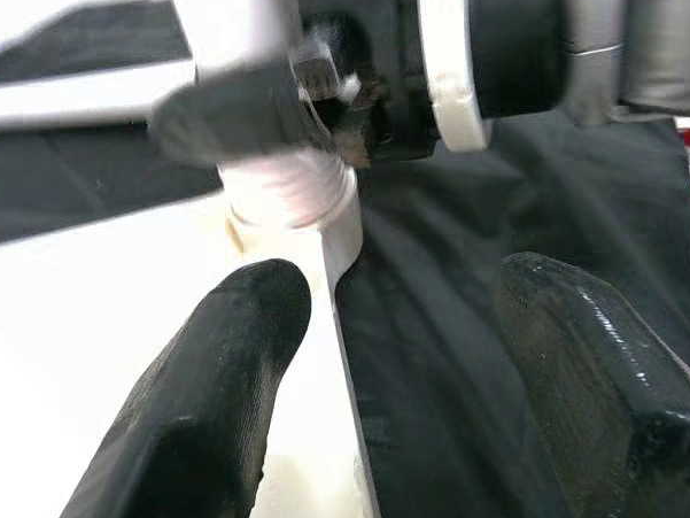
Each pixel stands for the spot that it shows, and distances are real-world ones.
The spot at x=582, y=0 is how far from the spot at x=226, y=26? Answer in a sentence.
From the spot at x=226, y=26 to the spot at x=582, y=0 it is 90 millimetres.

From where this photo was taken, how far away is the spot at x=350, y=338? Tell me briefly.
The spot at x=350, y=338 is at a depth of 187 millimetres.

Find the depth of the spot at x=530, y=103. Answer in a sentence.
The z-distance from the camera to the spot at x=530, y=103 is 115 millimetres.

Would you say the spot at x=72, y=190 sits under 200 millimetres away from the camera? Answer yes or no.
no

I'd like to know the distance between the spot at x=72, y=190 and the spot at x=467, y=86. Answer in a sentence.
The Euclidean distance from the spot at x=72, y=190 to the spot at x=467, y=86 measures 252 millimetres.

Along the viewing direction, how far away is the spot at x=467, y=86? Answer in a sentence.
The spot at x=467, y=86 lies at roughly 108 millimetres from the camera.

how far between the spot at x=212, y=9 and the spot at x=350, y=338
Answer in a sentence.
The Euclidean distance from the spot at x=212, y=9 to the spot at x=350, y=338 measures 123 millimetres.

